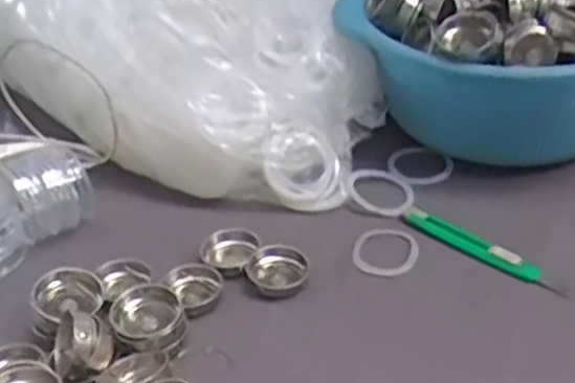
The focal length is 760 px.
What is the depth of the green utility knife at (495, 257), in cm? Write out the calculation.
Edge pixels: (405, 213), (567, 290)
Actual size across the view ≈ 13.5 cm
Size in pixels = √((567 - 405)² + (290 - 213)²) = 179 px
Distance from the camera = focal length · actual size / size in pixels = 760 · 13.5 / 179 = 57.3 cm
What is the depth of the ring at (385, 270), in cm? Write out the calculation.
Edge pixels: (352, 251), (419, 251)
Actual size across the view ≈ 5.2 cm
Size in pixels = 419 - 352 = 67 px
Distance from the camera = focal length · actual size / size in pixels = 760 · 5.2 / 67 = 59.0 cm
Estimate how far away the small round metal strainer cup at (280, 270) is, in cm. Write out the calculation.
Edge pixels: (244, 270), (309, 270)
Actual size across the view ≈ 4.7 cm
Size in pixels = 309 - 244 = 65 px
Distance from the camera = focal length · actual size / size in pixels = 760 · 4.7 / 65 = 55.0 cm
